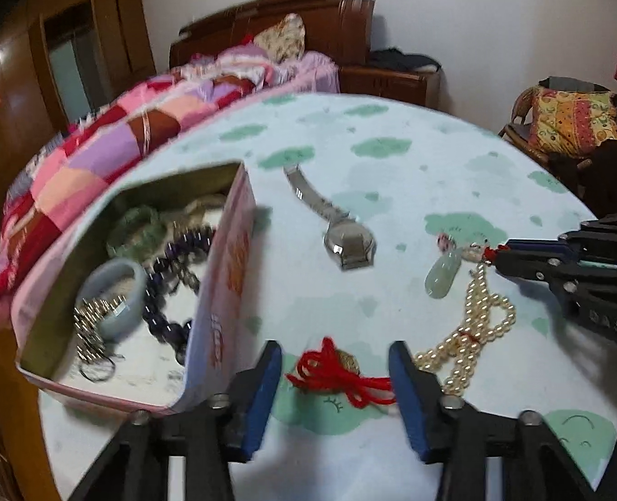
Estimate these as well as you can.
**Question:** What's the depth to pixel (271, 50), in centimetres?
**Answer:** 139.9 cm.

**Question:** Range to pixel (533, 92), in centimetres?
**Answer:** 75.1 cm.

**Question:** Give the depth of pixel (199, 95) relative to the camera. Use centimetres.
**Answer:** 99.0 cm.

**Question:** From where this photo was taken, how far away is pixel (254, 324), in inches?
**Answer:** 6.4 in.

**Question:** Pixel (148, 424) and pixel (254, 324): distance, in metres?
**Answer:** 0.103 m.

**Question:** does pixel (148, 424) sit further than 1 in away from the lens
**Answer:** Yes.

